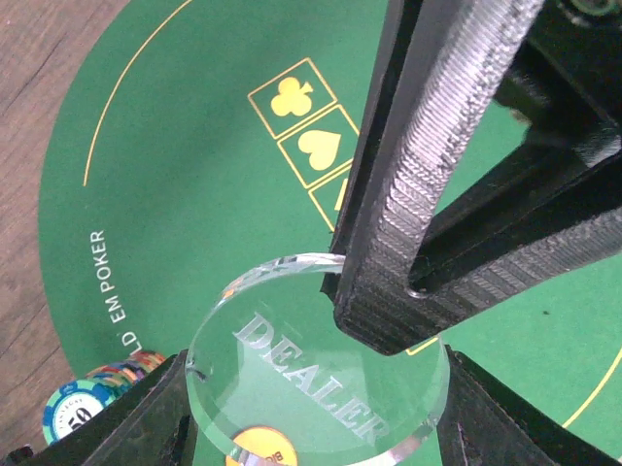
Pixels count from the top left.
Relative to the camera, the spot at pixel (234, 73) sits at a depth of 29.6 centimetres.
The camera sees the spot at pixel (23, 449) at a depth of 25.5 centimetres.
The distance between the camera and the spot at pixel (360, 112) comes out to 28.5 centimetres.
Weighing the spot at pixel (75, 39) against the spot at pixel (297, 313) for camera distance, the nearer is the spot at pixel (297, 313).
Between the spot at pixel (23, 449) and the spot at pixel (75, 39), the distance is 31.4 centimetres.
